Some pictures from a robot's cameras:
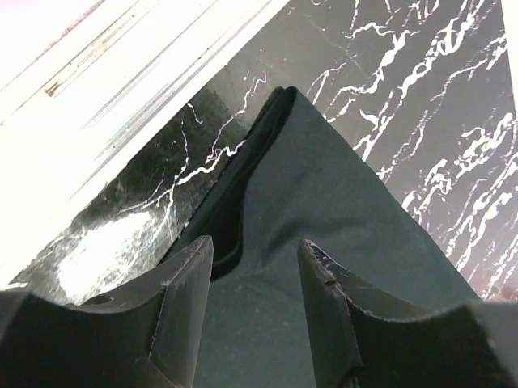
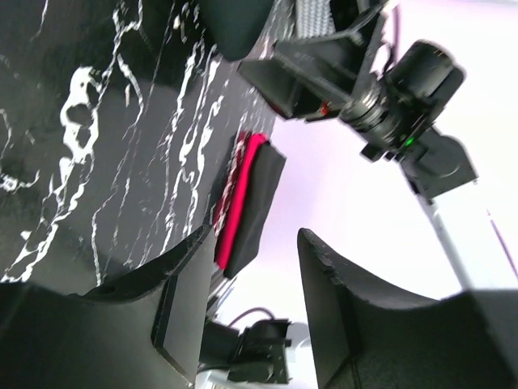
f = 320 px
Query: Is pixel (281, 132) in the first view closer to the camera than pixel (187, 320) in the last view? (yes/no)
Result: No
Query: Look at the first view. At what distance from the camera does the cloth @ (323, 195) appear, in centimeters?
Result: 23.8 centimetres
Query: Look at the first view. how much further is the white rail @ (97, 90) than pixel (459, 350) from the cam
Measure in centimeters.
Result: 11.6 centimetres
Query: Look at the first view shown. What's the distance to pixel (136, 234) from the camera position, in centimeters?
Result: 18.1 centimetres
